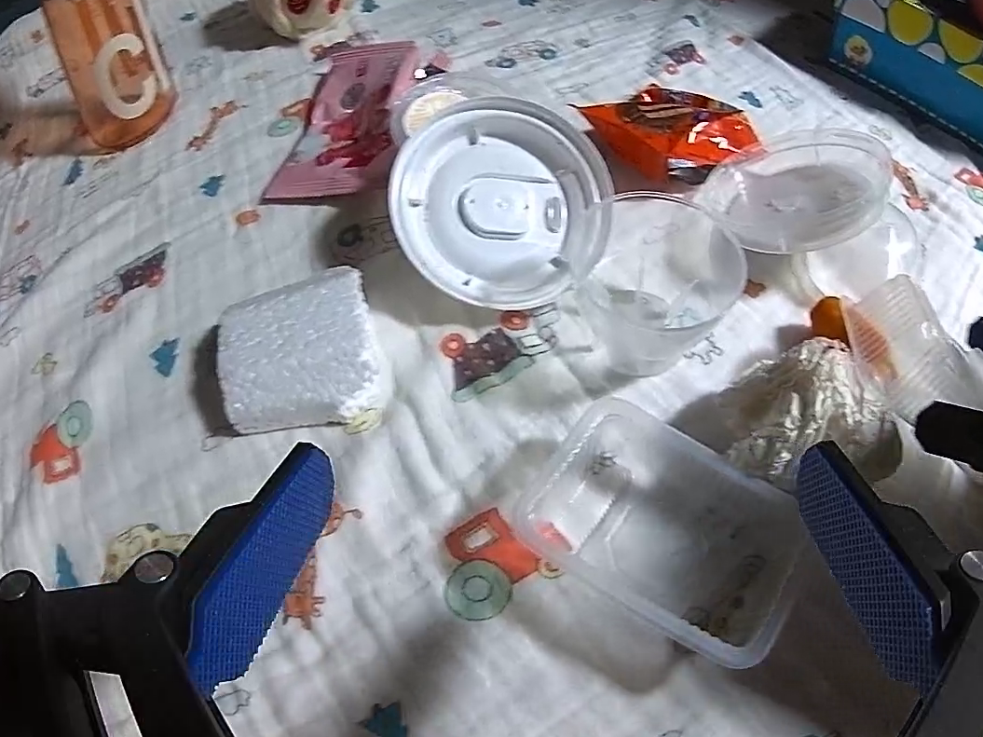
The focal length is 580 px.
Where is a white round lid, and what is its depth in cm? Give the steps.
Position in the image: (501, 210)
Opposite edges: (432, 119), (570, 285)
Apparent size = sqrt((570 - 432)^2 + (285 - 119)^2) = 216 px
Real size ≈ 9.5 cm
Distance = focal length * real size / apparent size = 580 * 9.5 / 216 = 25.5 cm
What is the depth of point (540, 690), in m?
0.148
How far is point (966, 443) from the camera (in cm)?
14.2
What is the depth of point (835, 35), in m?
0.381
